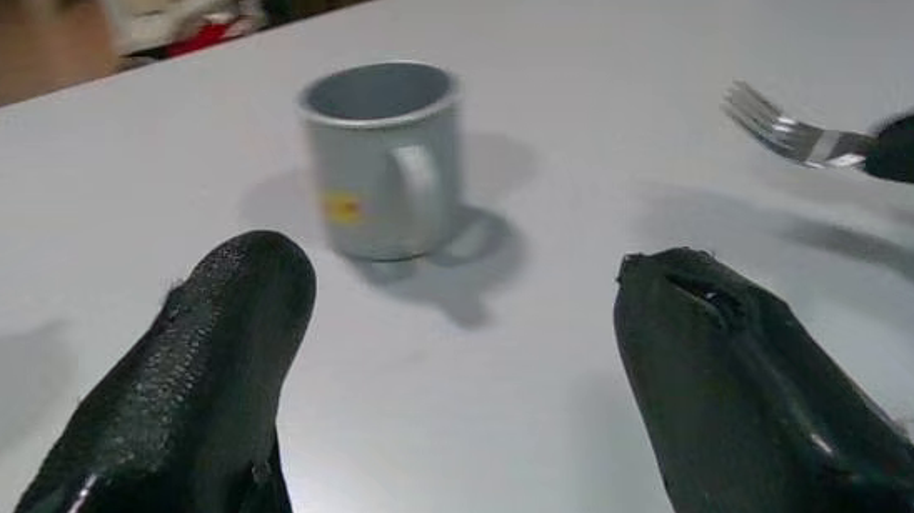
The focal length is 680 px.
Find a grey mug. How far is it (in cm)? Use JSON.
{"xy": [374, 157], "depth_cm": 30.4}
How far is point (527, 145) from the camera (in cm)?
43.8
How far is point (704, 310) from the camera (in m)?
0.076
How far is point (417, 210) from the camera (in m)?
0.293
